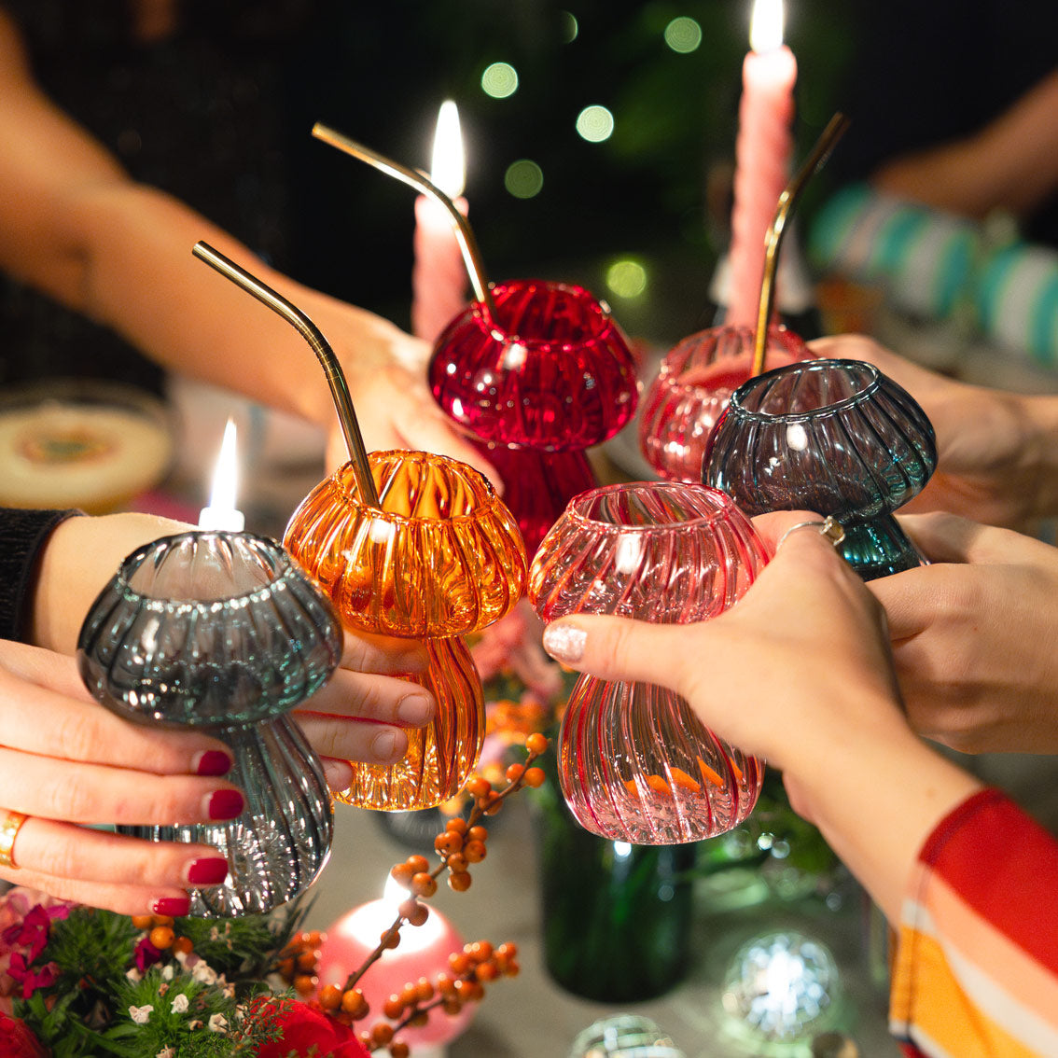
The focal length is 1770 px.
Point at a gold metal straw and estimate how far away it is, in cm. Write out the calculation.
Pixel: (781, 227)
Edge pixels: (749, 372), (838, 112)
Apparent size = sqrt((838 - 749)^2 + (372 - 112)^2) = 275 px
Real size: about 10.4 cm
Depth = focal length * real size / apparent size = 1770 * 10.4 / 275 = 66.9 cm
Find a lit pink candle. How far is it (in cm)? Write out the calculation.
Pixel: (439, 235)
Edge pixels: (431, 341), (450, 100)
Apparent size = sqrt((450 - 431)^2 + (341 - 100)^2) = 242 px
Real size: about 11.4 cm
Depth = focal length * real size / apparent size = 1770 * 11.4 / 242 = 83.4 cm
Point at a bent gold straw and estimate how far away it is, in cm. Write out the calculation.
Pixel: (321, 355)
Edge pixels: (200, 242), (378, 504)
Apparent size = sqrt((378 - 200)^2 + (504 - 242)^2) = 317 px
Real size: about 10.7 cm
Depth = focal length * real size / apparent size = 1770 * 10.7 / 317 = 59.7 cm
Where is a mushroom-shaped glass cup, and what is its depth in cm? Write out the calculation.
Pixel: (227, 687)
Edge pixels: (179, 537), (284, 902)
Apparent size = sqrt((284 - 179)^2 + (902 - 537)^2) = 380 px
Real size: about 11.6 cm
Depth = focal length * real size / apparent size = 1770 * 11.6 / 380 = 54.0 cm
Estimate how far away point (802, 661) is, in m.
0.55
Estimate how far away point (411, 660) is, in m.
0.62
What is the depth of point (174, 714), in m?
0.53
